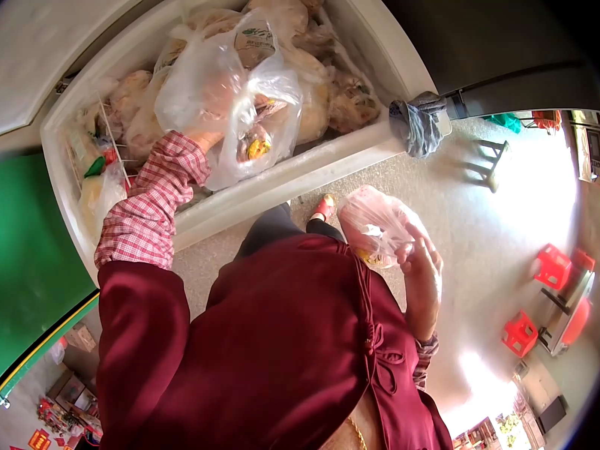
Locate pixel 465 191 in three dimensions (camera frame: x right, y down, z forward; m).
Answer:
(1.066, -0.219, 1.196)

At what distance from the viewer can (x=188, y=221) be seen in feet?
1.546

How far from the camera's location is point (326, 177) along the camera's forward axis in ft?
1.494

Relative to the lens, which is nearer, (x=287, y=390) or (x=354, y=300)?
(x=287, y=390)

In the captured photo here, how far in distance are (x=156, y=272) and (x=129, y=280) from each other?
0.140 ft

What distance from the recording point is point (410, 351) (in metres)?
0.229

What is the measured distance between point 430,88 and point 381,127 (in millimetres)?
163

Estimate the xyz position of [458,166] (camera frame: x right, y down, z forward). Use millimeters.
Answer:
(986, -358, 1152)

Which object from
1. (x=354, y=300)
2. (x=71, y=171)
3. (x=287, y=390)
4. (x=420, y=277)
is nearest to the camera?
(x=287, y=390)

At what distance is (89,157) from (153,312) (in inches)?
21.36

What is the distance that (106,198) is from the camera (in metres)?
0.437

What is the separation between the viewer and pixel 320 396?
147mm

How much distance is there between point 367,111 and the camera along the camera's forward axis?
0.560m

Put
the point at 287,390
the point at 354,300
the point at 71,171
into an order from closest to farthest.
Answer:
the point at 287,390 < the point at 354,300 < the point at 71,171

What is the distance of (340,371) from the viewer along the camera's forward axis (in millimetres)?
170

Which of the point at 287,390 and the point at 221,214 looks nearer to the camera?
the point at 287,390

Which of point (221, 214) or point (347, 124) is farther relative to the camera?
point (347, 124)

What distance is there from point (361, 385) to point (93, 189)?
2.278 ft

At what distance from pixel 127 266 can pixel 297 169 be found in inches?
13.92

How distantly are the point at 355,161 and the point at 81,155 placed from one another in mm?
707

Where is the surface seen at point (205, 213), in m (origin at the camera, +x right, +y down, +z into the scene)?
(-0.200, -0.026, 0.466)

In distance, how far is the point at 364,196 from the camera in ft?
1.477

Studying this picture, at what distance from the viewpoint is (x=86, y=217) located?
49.1 cm
